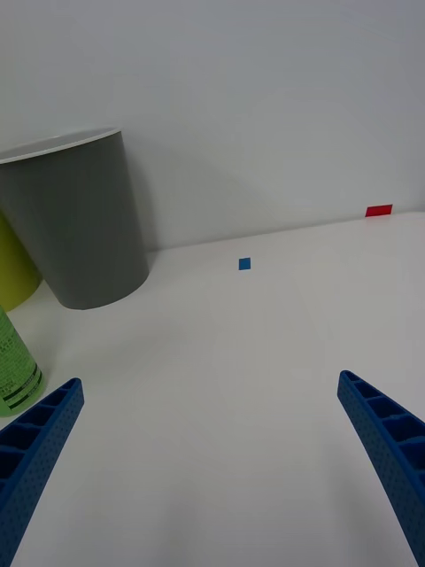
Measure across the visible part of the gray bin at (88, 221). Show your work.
Actual size: about 17.0 cm
Edge pixels: (17, 234), (136, 209)
Size in the image = sqrt((136 - 17)^2 + (234 - 209)^2) = 122 px
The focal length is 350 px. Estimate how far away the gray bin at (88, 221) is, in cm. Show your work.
Depth = focal length * actual size / size in the image = 350 * 17.0 / 122 = 48.8 cm
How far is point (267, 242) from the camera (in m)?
0.617
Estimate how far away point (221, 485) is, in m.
0.267
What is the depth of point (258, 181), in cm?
59.8
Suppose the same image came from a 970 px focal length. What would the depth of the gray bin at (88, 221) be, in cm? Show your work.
Depth = focal length * actual size / size in the image = 970 * 17.0 / 122 = 135.2 cm
